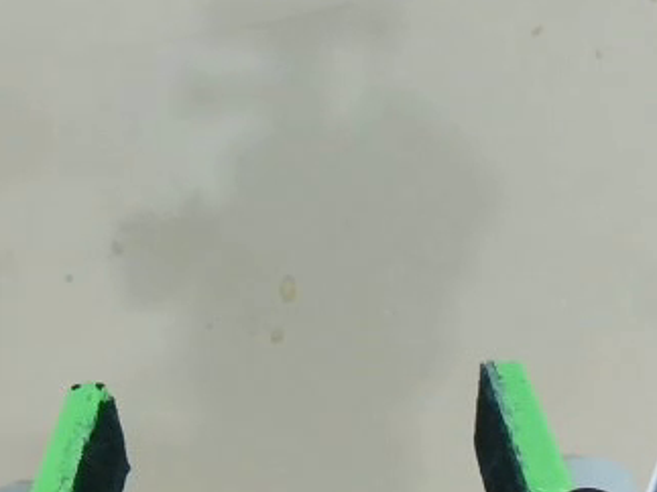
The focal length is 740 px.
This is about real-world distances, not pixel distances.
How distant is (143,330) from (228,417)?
0.188 ft

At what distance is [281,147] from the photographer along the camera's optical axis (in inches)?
12.36

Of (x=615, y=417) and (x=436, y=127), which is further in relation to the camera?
(x=615, y=417)

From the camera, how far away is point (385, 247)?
0.328 meters

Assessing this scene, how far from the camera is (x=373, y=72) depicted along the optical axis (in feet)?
1.026

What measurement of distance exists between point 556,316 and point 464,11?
150 millimetres

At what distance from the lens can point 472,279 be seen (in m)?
0.337

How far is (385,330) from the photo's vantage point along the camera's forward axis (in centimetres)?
33.6

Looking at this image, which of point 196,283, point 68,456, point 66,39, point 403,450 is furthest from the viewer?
point 403,450

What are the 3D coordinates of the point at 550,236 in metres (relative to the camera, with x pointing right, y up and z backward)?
(0.105, 0.004, -0.338)

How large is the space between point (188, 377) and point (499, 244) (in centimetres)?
15.5

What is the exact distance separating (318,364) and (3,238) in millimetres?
154

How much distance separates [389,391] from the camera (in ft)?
1.123

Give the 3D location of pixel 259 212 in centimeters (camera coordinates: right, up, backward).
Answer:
(-3.0, 1.4, -31.8)

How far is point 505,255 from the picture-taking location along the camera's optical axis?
1.105 ft

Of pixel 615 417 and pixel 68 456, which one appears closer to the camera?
pixel 68 456

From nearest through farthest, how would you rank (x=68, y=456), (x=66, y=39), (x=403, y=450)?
(x=68, y=456)
(x=66, y=39)
(x=403, y=450)

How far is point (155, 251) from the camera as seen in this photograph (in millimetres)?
315

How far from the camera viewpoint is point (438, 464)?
354 millimetres

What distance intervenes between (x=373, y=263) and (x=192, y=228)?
8.2 centimetres

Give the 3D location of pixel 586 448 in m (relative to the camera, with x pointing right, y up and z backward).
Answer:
(0.137, -0.107, -0.365)

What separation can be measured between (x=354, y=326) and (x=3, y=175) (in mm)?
171

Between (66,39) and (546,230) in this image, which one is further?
(546,230)
